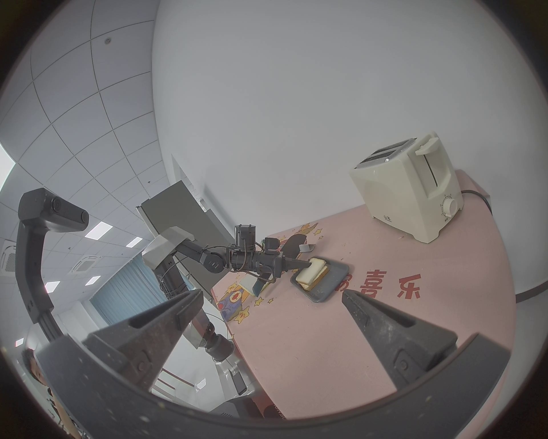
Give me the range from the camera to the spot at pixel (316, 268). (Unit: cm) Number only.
34.6
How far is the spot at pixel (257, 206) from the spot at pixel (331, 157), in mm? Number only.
616
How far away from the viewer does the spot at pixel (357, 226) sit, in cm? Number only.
41.9
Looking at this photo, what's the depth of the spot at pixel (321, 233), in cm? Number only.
55.9
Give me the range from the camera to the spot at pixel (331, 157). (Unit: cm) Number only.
48.1
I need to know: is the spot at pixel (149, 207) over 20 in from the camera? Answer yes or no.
Yes.
